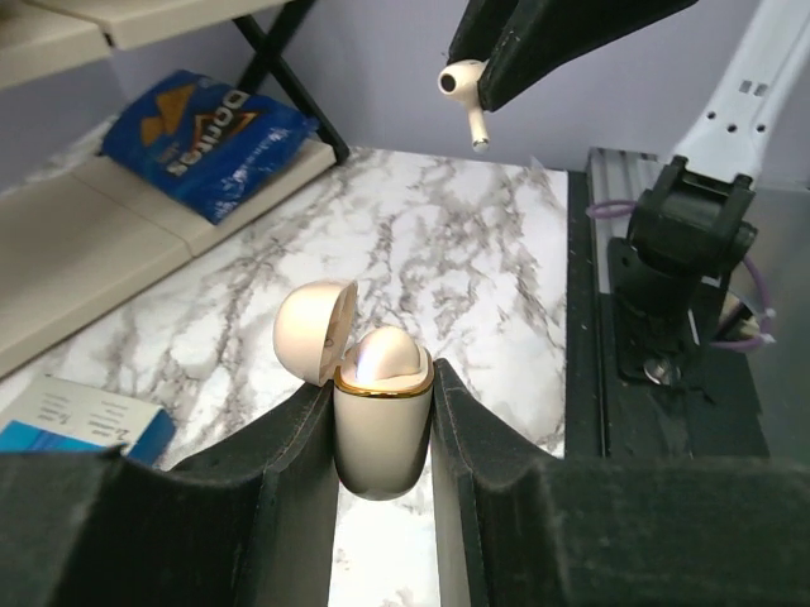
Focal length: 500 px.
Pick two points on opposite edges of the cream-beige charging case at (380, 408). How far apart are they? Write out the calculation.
True size ~ 5.0 cm
Edge pixels: (315, 282), (417, 478)
Size in pixels = sqrt((417 - 315)**2 + (478 - 282)**2) = 221 px
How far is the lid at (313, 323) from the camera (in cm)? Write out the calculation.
True size ~ 2.2 cm
Edge pixels: (297, 376), (326, 281)
Size in pixels = sqrt((326 - 297)**2 + (376 - 281)**2) = 99 px
Distance = focal length * true size / size in pixels = 500 * 2.2 / 99 = 11.1 cm
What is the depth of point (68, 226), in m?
0.536
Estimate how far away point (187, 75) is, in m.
0.657
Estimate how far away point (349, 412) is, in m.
0.104
